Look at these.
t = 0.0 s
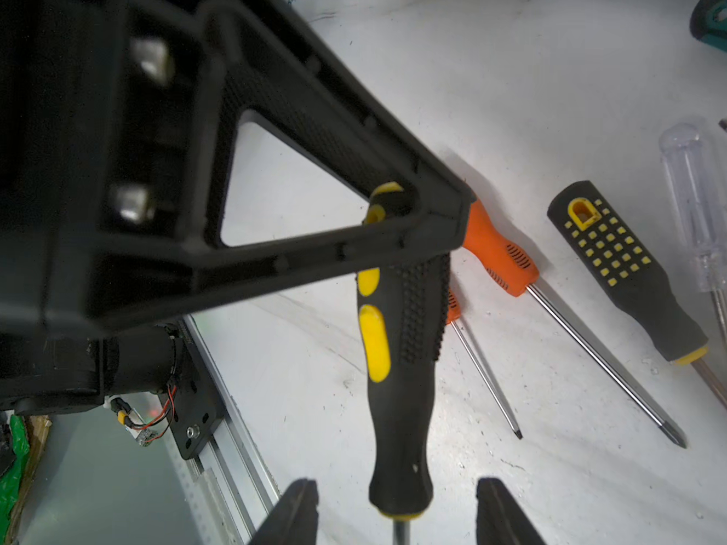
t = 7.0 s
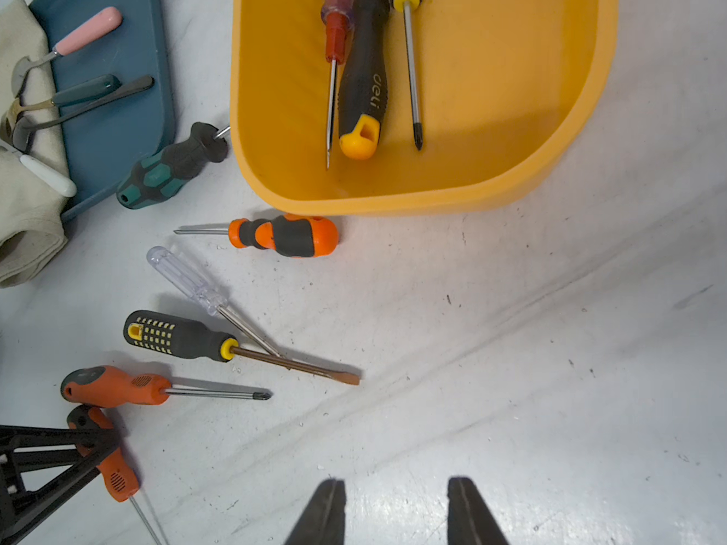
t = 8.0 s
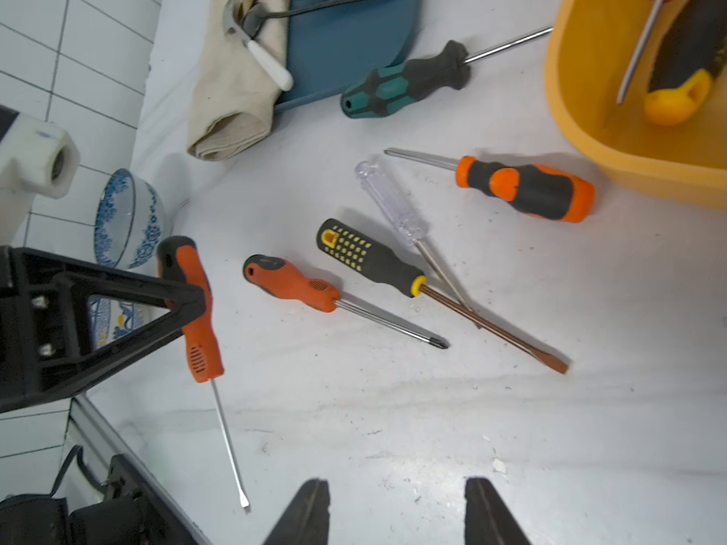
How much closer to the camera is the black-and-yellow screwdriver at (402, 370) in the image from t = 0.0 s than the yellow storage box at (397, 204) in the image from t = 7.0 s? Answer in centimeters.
4.4 centimetres
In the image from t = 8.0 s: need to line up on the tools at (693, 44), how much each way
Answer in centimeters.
12.7 centimetres to the right and 10.5 centimetres up
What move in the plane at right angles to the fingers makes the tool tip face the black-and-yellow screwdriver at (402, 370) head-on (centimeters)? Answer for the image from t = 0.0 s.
0.1 centimetres to the right and 2.6 centimetres up
